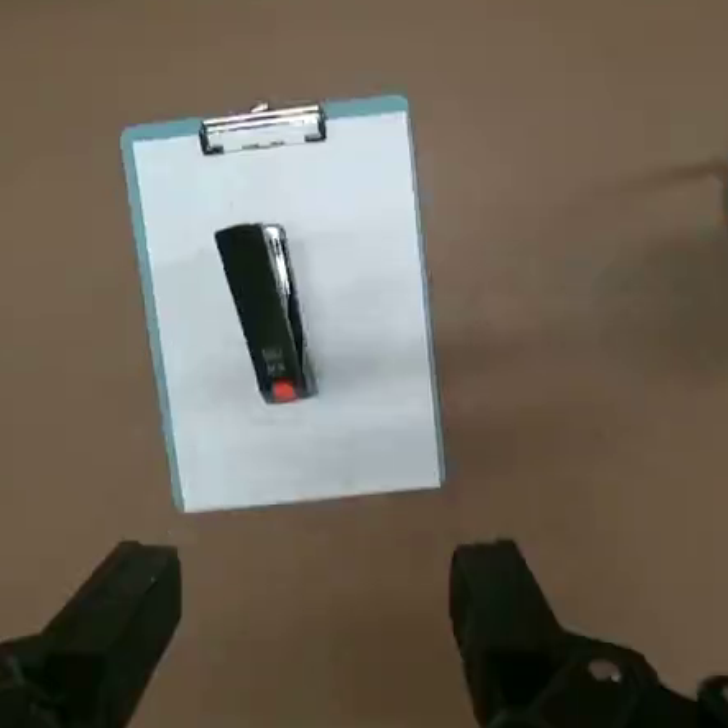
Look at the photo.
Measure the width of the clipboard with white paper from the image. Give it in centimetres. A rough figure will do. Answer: The clipboard with white paper: about 22 cm.
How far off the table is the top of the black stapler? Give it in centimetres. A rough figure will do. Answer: It reaches 6 cm.
